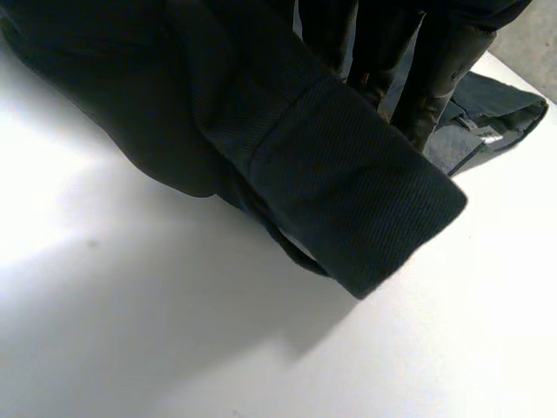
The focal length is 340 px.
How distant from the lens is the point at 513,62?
1.952ft

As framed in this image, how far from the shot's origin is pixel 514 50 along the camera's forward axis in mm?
589

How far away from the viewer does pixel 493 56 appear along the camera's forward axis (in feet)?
2.01

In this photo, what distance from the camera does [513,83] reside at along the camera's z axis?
559 millimetres

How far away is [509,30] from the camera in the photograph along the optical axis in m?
0.59

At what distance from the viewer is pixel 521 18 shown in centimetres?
57.3

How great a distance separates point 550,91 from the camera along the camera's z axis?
0.57m
